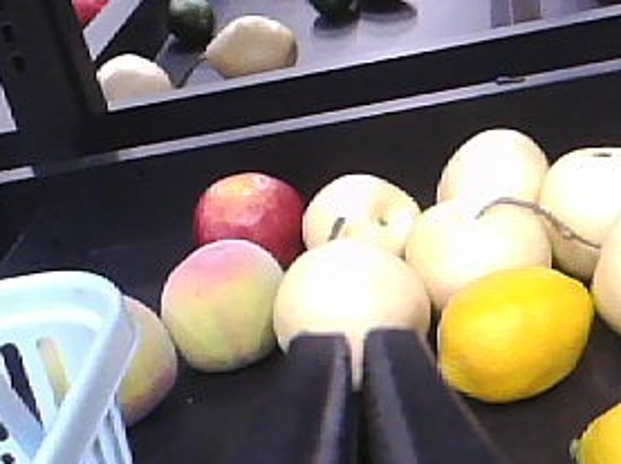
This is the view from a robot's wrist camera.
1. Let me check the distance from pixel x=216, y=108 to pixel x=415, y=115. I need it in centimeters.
Approx. 19.7 centimeters.
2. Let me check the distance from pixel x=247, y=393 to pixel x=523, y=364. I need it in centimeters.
Approx. 16.8 centimeters.
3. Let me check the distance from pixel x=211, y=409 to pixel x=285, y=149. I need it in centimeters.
Approx. 24.5 centimeters.
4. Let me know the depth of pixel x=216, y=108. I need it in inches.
Approx. 36.3 inches.
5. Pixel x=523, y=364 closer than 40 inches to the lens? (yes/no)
Yes.
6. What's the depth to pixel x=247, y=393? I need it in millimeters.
Approx. 645 millimeters.
